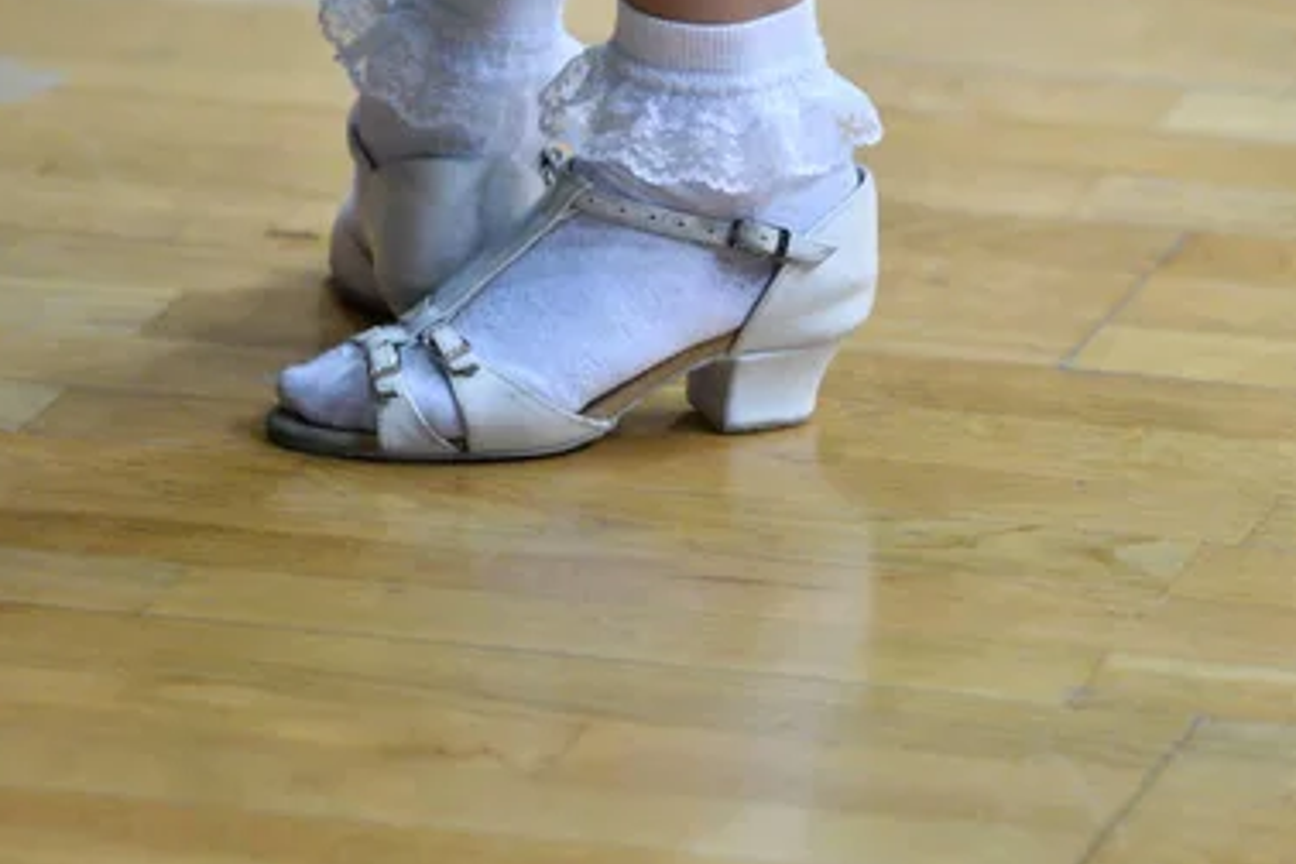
> Would you mind estimating how wide the shoe strap at (690, 224) is? Tell me briefly.
Approximately 1 cm.
> What length does the white sandal shoe at (714, 368) have? Tell me briefly.
Probably 20 cm.
> The white sandal shoe at (714, 368) and the white lace sock at (673, 159): distance? Tell me briefly.
About 8 cm.
> What distance is the white sandal shoe at (714, 368) from the camera at? Tell me briefly.
It's about 162 cm away.
